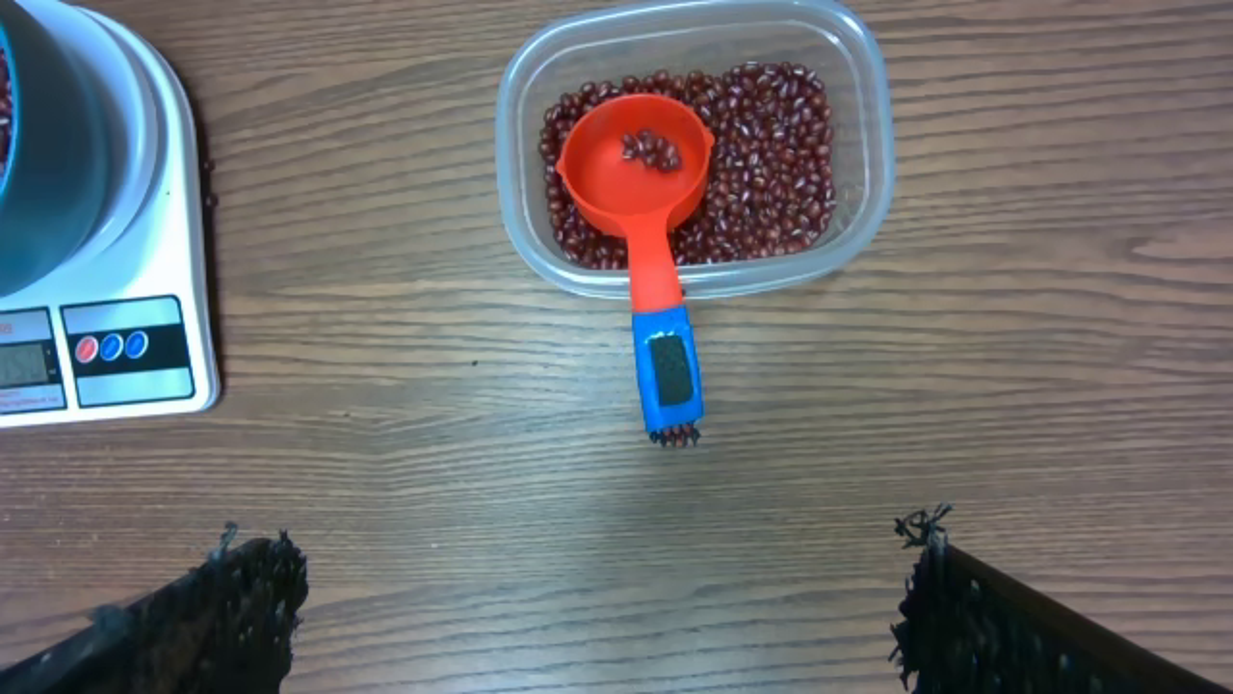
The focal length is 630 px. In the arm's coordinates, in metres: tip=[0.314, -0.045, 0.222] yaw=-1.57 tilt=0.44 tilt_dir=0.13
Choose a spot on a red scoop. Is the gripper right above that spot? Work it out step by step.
Red scoop: at (640, 170)
Where the gripper would land: (640, 416)
Gap right in the image ≈ 0.000 m
Gap up in the image ≈ 0.119 m
Image right, in the arm's axes = (cos(yaw), sin(yaw)) = (cos(-1.57), sin(-1.57)) = (0.001, -1.000)
Image up, in the arm's axes = (-sin(yaw), cos(yaw)) = (1.000, 0.001)
Move = gap right · image right + gap up · image up = 0.000 · (0.001, -1.000) + 0.119 · (1.000, 0.001) = (0.119, 0.000) m
Goal = tip + move = (0.314, -0.045) + (0.119, 0.000) = (0.433, -0.045) m
Distance to move = √(0.119² + 0.000²) = 0.119 m
Lined up (within 0.02 m)? 0.119 ≥ 0.02, so no
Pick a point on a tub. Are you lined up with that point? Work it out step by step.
Tub: at (862, 116)
Where the gripper would land: (640, 416)
Gap right in the image ≈ 0.092 m
Gap up in the image ≈ 0.131 m
Image right, in the arm's axes = (cos(yaw), sin(yaw)) = (cos(-1.57), sin(-1.57)) = (0.001, -1.000)
Image up, in the arm's axes = (-sin(yaw), cos(yaw)) = (1.000, 0.001)
Move = gap right · image right + gap up · image up = 0.092 · (0.001, -1.000) + 0.131 · (1.000, 0.001) = (0.131, -0.092) m
Goal = tip + move = (0.314, -0.045) + (0.131, -0.092) = (0.445, -0.137) m
Distance to move = √(0.131² + (-0.092)²) = 0.160 m
Lined up (within 0.02 m)? 0.160 ≥ 0.02, so no
